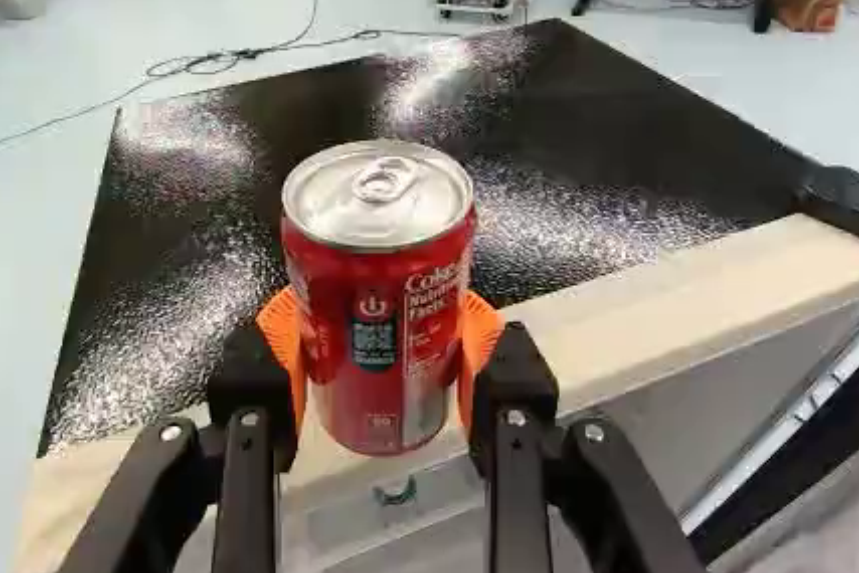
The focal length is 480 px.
Q: Looking at the picture, what's the actual width of the red can at (379, 212) (cm)? Round it.
A: The real-world width of the red can at (379, 212) is close to 5 cm.
Q: what length is the red can at (379, 212)
[cm] Round it.
A: Tip to tip, the red can at (379, 212) measures about 11 cm.
